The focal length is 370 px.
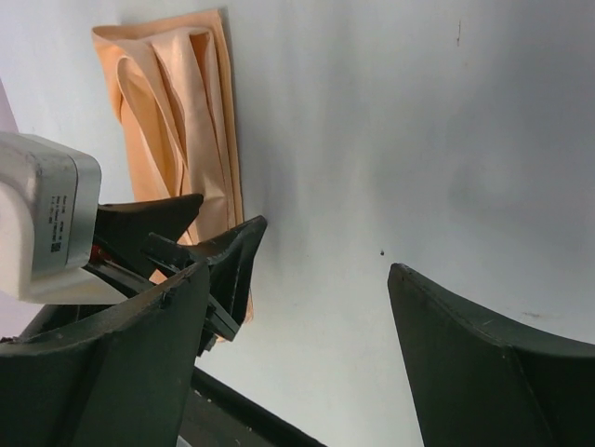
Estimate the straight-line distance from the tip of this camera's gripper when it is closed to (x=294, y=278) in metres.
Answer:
0.14

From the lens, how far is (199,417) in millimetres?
478

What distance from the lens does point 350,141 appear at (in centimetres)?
22.0

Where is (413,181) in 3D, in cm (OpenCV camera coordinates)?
(6.3, -2.1, 20.1)

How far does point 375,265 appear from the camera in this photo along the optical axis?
0.768 feet

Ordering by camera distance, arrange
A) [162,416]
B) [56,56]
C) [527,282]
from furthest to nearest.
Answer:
[56,56]
[527,282]
[162,416]

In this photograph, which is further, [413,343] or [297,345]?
[297,345]

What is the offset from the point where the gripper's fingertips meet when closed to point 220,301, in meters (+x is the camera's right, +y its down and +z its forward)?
(-0.044, 0.031, 0.058)

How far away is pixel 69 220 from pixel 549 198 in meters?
0.20

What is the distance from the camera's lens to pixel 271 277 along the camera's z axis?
0.30 m

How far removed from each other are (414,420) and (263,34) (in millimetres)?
280

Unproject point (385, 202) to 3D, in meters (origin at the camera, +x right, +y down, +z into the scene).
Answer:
(0.051, -0.010, 0.216)

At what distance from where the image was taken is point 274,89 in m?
0.25

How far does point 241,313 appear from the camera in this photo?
224 mm

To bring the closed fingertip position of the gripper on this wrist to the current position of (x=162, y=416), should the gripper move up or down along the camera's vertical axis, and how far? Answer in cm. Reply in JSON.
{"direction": "down", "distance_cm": 3.8}

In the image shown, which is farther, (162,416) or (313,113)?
(313,113)

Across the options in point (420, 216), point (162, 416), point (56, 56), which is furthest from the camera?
point (56, 56)

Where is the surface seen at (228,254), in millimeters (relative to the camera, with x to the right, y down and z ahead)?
(-40, 20, 202)

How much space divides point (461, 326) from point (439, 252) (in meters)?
0.13

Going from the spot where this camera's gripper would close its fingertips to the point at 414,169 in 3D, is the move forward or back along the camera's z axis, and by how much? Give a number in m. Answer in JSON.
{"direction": "forward", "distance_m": 0.049}

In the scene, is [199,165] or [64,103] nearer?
[199,165]

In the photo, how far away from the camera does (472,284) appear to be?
194 millimetres

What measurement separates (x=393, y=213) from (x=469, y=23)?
0.10 m

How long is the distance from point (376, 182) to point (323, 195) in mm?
43

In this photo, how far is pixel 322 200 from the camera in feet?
0.81

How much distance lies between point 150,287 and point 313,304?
0.469ft

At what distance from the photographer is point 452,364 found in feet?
0.28
